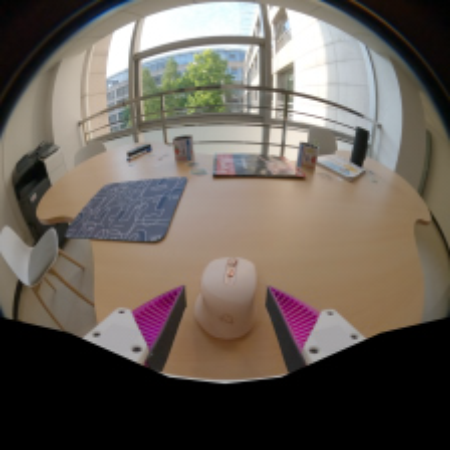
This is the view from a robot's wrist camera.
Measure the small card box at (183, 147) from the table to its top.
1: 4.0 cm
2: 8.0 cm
2
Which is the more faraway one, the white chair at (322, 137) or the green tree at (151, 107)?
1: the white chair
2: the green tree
2
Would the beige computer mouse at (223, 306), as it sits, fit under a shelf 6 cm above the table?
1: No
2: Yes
2
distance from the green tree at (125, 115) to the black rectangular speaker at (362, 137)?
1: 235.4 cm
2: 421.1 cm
1
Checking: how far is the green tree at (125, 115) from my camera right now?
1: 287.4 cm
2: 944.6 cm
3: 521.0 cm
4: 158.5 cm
4
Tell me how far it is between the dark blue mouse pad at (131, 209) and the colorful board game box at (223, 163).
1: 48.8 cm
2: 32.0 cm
2
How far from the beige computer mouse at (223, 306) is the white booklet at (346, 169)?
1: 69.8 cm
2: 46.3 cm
1
